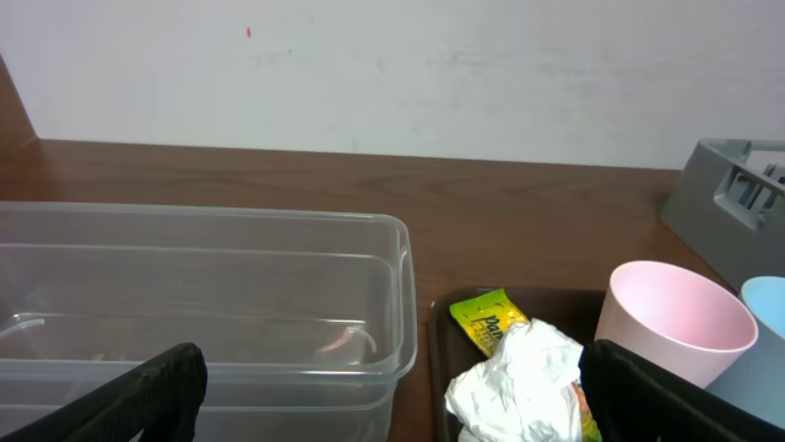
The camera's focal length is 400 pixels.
> Tell me the sideways distance I'd have to cover to line up with the light-blue cup. Tell me briefly.
Roughly 21.2 centimetres right.
> What's the approach distance from the fingertips to the light-blue cup? Tell me briefly.
9.8 centimetres in the pointing direction.
> For the light-blue cup, give the up-or-down offset from the gripper's boresight in the wrist image. Tell me briefly.
11.8 centimetres down.
